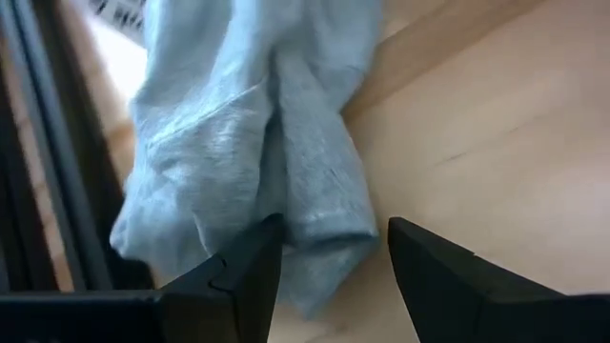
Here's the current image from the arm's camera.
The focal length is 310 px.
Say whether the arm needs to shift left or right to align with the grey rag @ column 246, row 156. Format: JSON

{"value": "left"}

